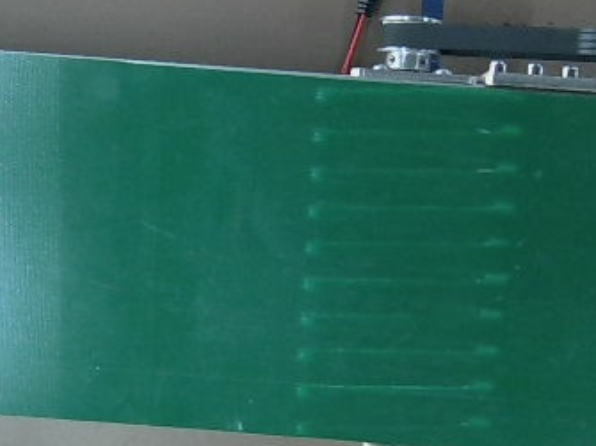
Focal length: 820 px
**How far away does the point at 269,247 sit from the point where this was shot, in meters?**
0.331 m

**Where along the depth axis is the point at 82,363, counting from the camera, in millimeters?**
335 mm

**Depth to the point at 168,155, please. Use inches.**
12.9 in

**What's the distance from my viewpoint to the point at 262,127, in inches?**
12.9 in

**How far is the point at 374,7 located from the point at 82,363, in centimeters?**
20.9 cm

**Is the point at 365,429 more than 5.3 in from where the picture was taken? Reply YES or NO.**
YES

